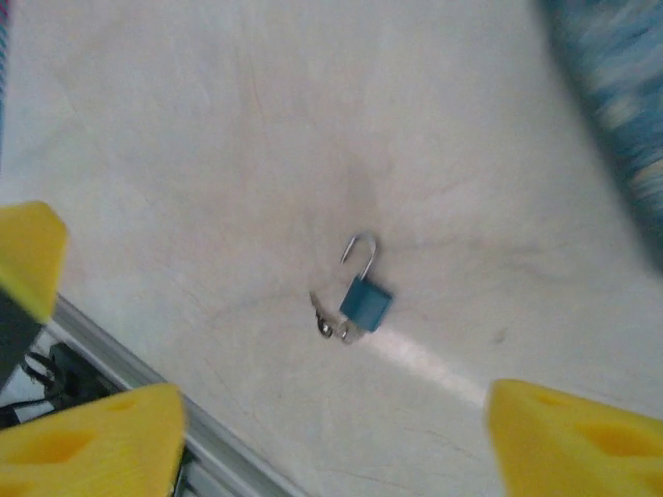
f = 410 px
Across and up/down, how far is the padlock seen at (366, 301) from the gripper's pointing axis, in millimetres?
20 millimetres to the right and 56 millimetres down
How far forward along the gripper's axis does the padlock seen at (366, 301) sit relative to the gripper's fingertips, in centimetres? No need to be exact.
13 centimetres
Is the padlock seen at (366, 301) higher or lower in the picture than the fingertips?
higher
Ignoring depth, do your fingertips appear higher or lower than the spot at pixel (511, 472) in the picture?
higher
